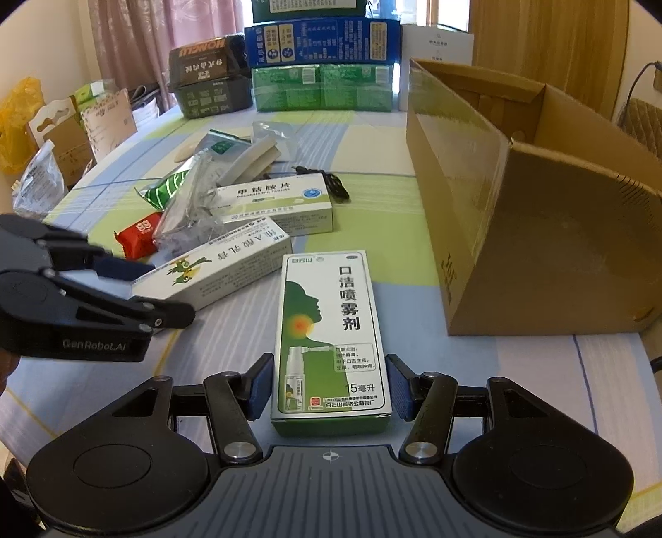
<question>Given the spot at pixel (274,311) and the spot at pixel (452,105), return the one closer to the camera.
(A) the spot at pixel (274,311)
(B) the spot at pixel (452,105)</question>
<answer>B</answer>
<question>I wonder if the spot at pixel (468,75) is further away from the camera than the spot at pixel (431,172).
(A) No
(B) Yes</question>
<answer>B</answer>
<question>What depth would a depth sensor at the camera report for the spot at pixel (420,521)?
(A) 0.021 m
(B) 0.006 m
(C) 0.038 m
(D) 0.012 m</question>
<answer>C</answer>
<question>does the spot at pixel (305,489) exceed 0.06 m in distance from the camera
(A) No
(B) Yes</question>
<answer>A</answer>
<question>What's the distance from my viewpoint to the spot at pixel (154,198)?
(A) 0.279 m
(B) 0.552 m</question>
<answer>A</answer>
